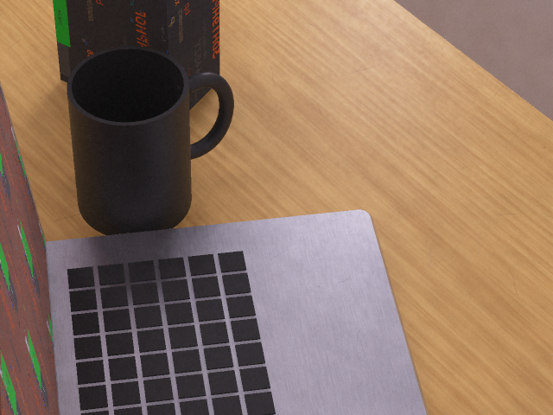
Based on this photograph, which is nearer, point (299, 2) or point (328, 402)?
point (328, 402)

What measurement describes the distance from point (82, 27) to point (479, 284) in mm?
323

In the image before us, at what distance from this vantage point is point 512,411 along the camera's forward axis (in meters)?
0.939

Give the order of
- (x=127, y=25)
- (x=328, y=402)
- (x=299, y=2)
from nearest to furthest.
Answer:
1. (x=328, y=402)
2. (x=127, y=25)
3. (x=299, y=2)

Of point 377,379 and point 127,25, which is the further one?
point 127,25

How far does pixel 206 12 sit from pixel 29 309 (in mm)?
306

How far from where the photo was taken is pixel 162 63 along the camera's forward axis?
1013mm

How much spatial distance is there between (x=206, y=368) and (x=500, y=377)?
0.580 ft

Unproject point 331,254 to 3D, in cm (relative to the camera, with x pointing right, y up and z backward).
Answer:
(3.5, -3.0, -100.9)

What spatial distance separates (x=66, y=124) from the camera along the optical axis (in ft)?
3.639

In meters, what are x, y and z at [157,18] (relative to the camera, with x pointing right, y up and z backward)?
(-0.078, 0.124, -1.043)

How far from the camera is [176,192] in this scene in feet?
3.351

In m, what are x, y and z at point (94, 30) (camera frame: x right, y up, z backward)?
(-0.124, 0.121, -1.086)

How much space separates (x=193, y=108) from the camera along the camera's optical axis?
1.123 m

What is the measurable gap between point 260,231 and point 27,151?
0.595 ft

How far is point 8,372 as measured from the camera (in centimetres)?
72.9

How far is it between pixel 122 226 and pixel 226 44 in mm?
210

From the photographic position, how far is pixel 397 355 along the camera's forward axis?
952 millimetres

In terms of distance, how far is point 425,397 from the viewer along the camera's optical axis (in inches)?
37.22

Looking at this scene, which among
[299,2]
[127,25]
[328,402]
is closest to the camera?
[328,402]

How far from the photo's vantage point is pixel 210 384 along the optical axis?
3.059 feet

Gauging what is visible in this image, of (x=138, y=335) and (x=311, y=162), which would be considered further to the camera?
(x=311, y=162)

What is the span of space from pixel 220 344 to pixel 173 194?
0.115 meters
